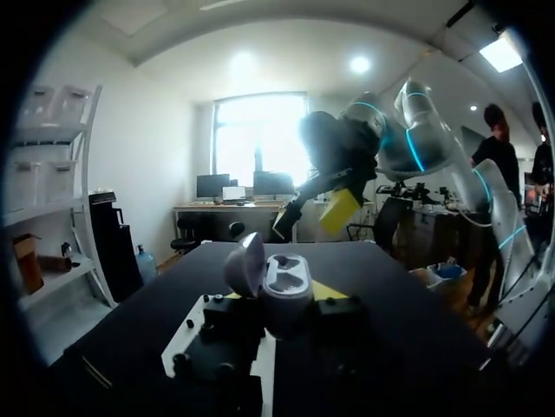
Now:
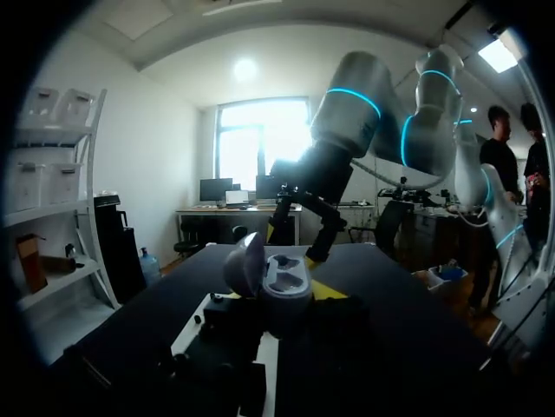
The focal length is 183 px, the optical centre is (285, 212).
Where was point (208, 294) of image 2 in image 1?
[204, 295]
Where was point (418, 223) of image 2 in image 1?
[417, 221]
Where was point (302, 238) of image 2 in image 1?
[299, 234]
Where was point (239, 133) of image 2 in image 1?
[237, 128]
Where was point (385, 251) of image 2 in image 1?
[384, 249]
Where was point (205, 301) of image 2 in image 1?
[201, 301]
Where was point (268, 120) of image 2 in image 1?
[265, 115]
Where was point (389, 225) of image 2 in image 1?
[388, 222]
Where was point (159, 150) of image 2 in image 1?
[155, 146]
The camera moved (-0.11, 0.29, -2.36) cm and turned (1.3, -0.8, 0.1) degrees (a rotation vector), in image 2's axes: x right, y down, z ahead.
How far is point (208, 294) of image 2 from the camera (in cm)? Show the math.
Match in image 1: (204, 295)
Lens distortion: too large to triangulate
Estimated depth ≈ 34.0 cm
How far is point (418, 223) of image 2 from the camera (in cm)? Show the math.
Match in image 1: (417, 221)
Lens distortion: too large to triangulate
Estimated depth ≈ 154.8 cm
